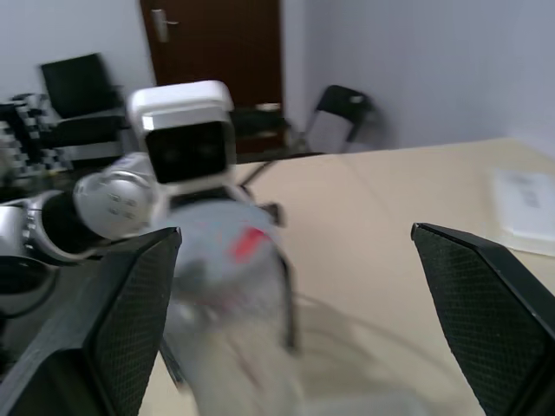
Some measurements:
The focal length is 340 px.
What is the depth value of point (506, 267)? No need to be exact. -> About 7 centimeters from the camera.
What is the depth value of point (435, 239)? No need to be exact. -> About 9 centimeters from the camera.
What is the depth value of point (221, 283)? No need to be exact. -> About 12 centimeters from the camera.
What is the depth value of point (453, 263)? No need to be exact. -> About 8 centimeters from the camera.
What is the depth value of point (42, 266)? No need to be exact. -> About 29 centimeters from the camera.
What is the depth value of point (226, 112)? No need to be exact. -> About 17 centimeters from the camera.
